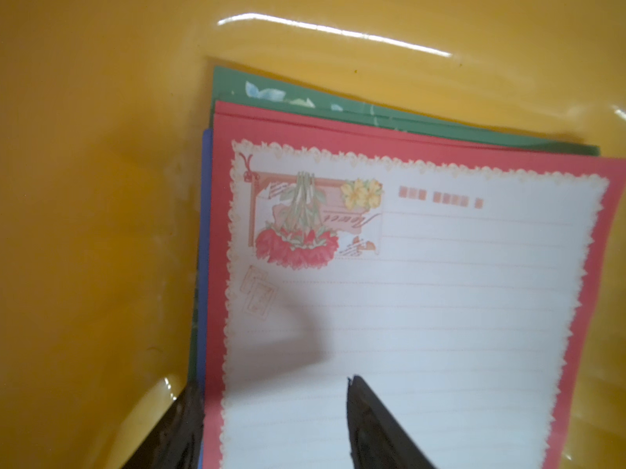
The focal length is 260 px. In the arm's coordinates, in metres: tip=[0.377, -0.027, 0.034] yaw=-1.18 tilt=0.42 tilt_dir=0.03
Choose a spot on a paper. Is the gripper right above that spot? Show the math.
Paper: at (432, 289)
Going straight down, the gripper lands at: (272, 374)
Error right in the image ≈ 0.065 m
Error up in the image ≈ 0.030 m
Image right, in the arm's axes = (cos(yaw), sin(yaw)) = (cos(-1.18), sin(-1.18)) = (0.381, -0.925)
Image up, in the arm's axes = (-sin(yaw), cos(yaw)) = (0.925, 0.381)
Move = error right · image right + error up · image up = 0.065 · (0.381, -0.925) + 0.030 · (0.925, 0.381) = (0.053, -0.049) m
Target = tip + move = (0.377, -0.027) + (0.053, -0.049) = (0.430, -0.076) m
Length of the move = √(0.053² + (-0.049)²) = 0.072 m
Lined up (within 0.02 m)? 0.072 ≥ 0.02, so no
